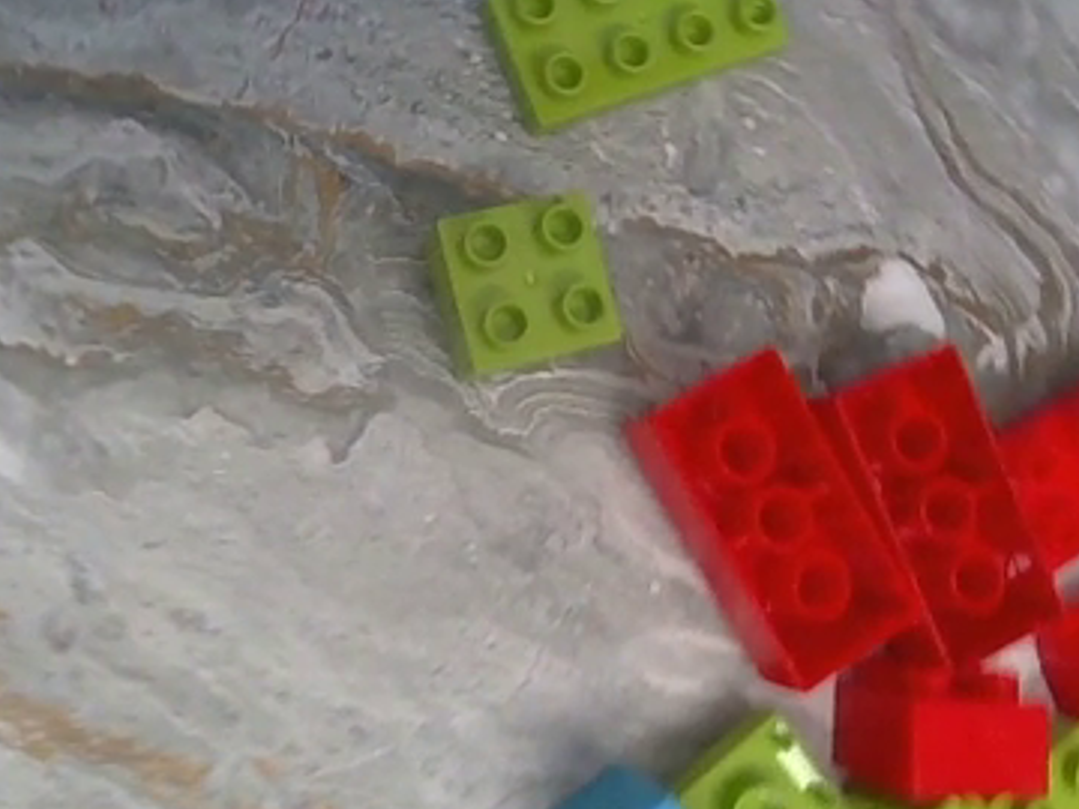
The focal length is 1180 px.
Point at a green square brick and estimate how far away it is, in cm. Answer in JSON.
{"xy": [526, 295], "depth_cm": 23.4}
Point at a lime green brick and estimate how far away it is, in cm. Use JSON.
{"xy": [612, 31], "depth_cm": 25.5}
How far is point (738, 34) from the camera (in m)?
0.26
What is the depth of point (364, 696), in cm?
23.7
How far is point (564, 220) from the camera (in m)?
0.24
